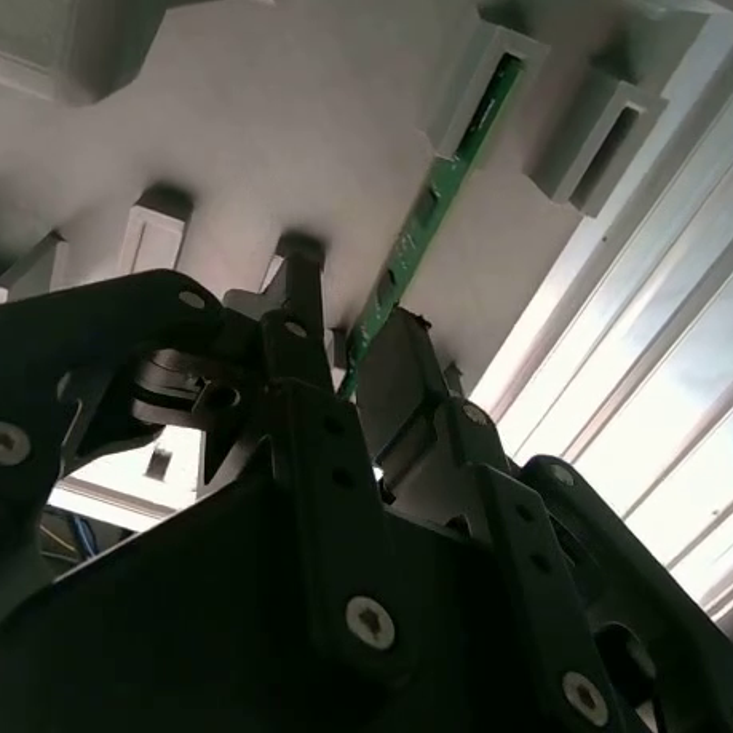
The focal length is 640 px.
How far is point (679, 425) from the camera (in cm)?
25.4
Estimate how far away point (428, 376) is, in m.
0.13
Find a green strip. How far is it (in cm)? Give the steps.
Location: (446, 176)
Edge pixels: (348, 361), (511, 56)
Apparent span = sqrt((511 - 348)^2 + (361 - 56)^2) = 346 px
Real span ≈ 10.6 cm
Distance = focal length * real span / apparent span = 640 * 10.6 / 346 = 19.6 cm
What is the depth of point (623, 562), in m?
0.10
